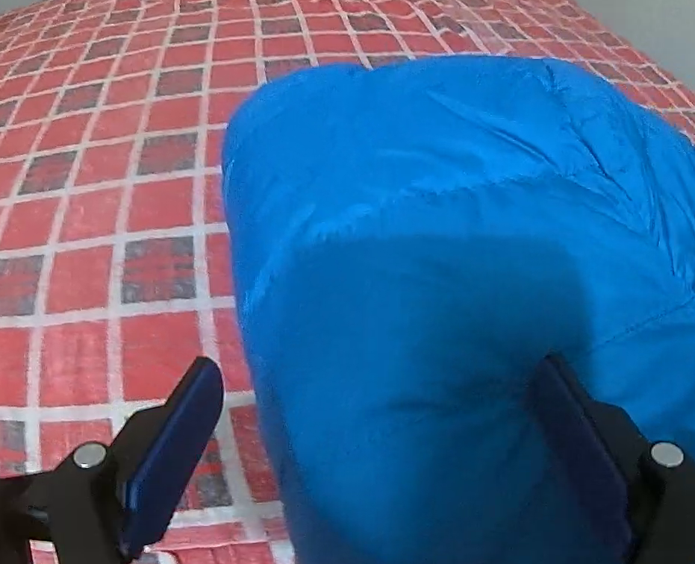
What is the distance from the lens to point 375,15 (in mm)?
453

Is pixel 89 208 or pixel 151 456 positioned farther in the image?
pixel 89 208

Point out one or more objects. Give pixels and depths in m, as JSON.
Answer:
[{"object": "jacket", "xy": [450, 219], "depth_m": 0.146}, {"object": "bed", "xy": [1, 219], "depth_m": 0.240}]

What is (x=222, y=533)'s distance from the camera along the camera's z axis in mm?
157

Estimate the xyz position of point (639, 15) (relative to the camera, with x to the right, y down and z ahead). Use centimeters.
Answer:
(90.9, -82.4, 104.0)

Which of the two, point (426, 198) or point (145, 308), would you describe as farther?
point (145, 308)

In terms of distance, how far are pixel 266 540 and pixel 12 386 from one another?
0.142 m

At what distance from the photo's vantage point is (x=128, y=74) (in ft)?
1.156

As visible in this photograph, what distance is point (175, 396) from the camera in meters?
0.098

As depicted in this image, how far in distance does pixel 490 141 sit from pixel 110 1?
0.599m

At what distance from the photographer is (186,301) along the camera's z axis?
0.220m

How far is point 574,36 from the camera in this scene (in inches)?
19.48

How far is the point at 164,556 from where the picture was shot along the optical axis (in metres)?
0.147

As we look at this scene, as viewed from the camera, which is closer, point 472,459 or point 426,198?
point 472,459

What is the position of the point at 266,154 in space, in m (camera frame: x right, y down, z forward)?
(-0.035, -0.054, 0.189)

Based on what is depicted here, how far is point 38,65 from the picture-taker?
36.7 centimetres

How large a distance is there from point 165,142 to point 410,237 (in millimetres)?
227

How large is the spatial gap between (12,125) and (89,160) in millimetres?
122
